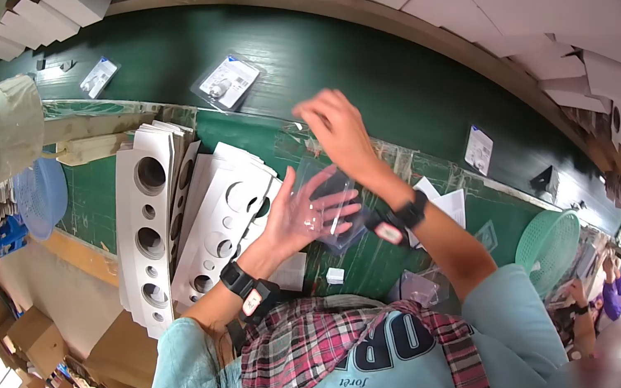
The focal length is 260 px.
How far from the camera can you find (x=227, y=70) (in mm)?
409

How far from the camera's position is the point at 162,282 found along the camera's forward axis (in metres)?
0.370

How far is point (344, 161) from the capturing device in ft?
1.044

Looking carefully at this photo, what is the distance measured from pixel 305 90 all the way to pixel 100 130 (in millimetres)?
377

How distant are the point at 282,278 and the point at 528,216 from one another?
2.219 ft

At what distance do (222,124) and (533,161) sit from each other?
0.781 metres

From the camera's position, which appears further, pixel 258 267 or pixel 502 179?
pixel 502 179

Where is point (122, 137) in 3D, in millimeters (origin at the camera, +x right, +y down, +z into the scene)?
(-301, -93, 322)

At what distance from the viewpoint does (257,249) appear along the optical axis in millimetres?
349

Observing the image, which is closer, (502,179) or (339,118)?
(339,118)

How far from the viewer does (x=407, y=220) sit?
326 millimetres

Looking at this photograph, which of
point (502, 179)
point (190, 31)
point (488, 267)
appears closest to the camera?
point (488, 267)

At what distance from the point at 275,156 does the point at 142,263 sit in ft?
1.024

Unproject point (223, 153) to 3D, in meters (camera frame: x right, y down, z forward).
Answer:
(-0.161, -0.076, 0.452)

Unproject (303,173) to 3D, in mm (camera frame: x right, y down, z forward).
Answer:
(-12, -38, 473)

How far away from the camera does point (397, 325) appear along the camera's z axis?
243mm

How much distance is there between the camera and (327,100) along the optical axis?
1.039 feet

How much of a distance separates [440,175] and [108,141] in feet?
1.989

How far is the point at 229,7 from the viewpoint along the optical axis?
0.407 m

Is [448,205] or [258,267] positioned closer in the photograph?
[258,267]

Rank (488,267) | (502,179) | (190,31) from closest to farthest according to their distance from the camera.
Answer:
(488,267) < (190,31) < (502,179)

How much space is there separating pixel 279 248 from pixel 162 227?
0.187 metres

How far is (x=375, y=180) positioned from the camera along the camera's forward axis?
317 millimetres
